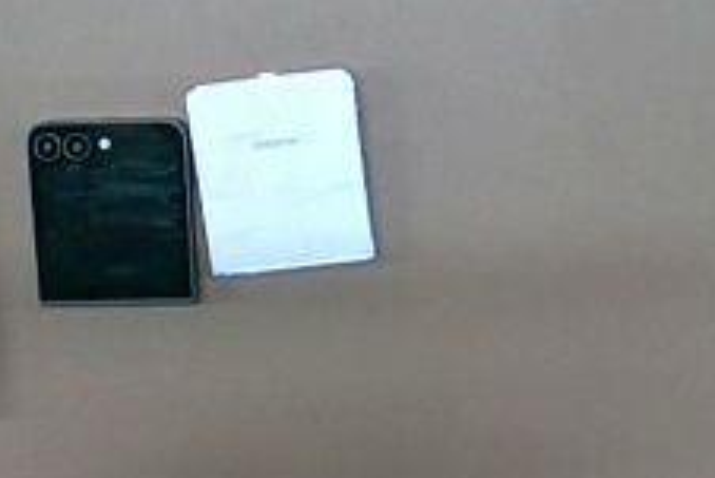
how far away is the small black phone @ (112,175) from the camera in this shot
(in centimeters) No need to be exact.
55

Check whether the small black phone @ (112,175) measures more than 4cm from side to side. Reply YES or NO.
YES

